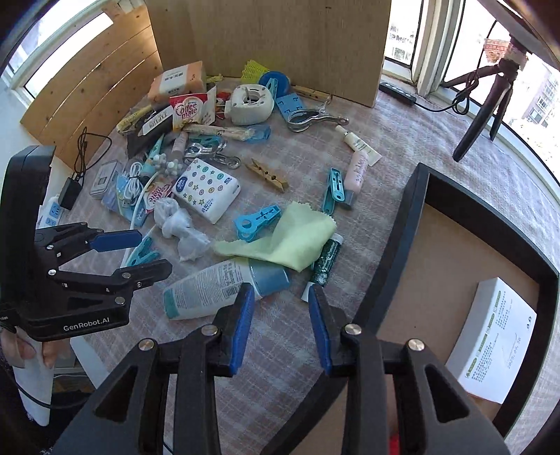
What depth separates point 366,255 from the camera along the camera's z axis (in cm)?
19.9

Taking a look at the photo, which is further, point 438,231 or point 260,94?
point 260,94

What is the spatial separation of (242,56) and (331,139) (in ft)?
0.793

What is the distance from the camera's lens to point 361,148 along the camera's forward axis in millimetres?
233

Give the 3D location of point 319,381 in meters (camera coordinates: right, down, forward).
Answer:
(0.034, 0.133, 0.157)

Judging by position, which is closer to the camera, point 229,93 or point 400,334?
point 400,334

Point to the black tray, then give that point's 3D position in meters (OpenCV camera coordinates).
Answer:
(396,252), at (0.091, 0.016, 0.153)

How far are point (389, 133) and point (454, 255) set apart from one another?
0.581 ft

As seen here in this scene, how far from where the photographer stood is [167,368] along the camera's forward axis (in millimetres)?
58

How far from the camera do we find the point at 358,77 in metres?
0.231

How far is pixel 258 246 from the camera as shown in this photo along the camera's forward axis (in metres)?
0.189

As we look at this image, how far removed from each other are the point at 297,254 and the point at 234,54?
37.7 centimetres

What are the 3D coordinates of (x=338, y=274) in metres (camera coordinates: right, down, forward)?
(0.055, 0.040, 0.197)

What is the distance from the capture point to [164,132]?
0.277 meters

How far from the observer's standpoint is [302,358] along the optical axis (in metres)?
0.176

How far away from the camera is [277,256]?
0.546 ft

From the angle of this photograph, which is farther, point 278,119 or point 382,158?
point 278,119

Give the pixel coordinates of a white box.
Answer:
(494, 345)

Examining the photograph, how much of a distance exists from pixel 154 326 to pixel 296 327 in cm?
16.7
